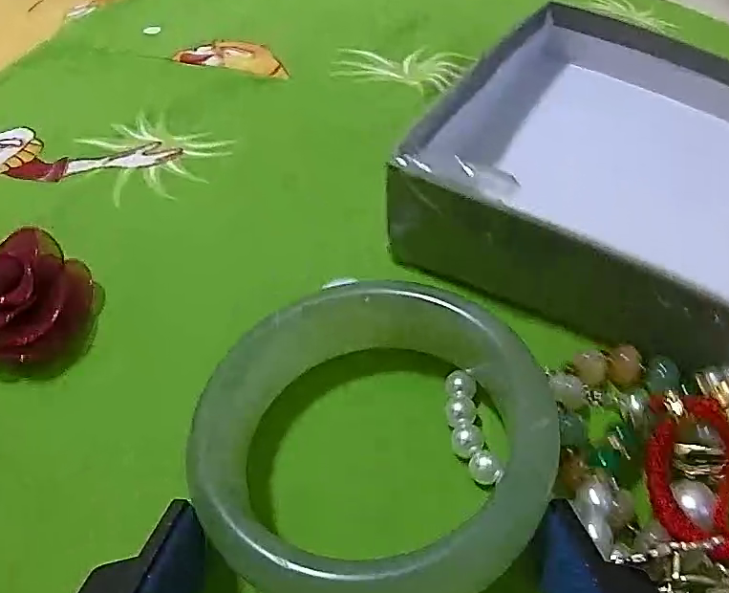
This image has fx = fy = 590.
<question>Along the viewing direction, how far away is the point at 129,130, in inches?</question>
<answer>Estimated at 9.1 in.</answer>
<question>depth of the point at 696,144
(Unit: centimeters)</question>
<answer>It's about 22.0 cm away.</answer>
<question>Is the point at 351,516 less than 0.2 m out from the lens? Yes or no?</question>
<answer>Yes.</answer>
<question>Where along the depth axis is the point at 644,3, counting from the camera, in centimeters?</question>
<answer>About 35.9 cm from the camera.</answer>
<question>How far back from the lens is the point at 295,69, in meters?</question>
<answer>Roughly 0.260 m.</answer>
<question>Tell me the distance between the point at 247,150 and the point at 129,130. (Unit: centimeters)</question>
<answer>Looks like 6.1 cm.</answer>
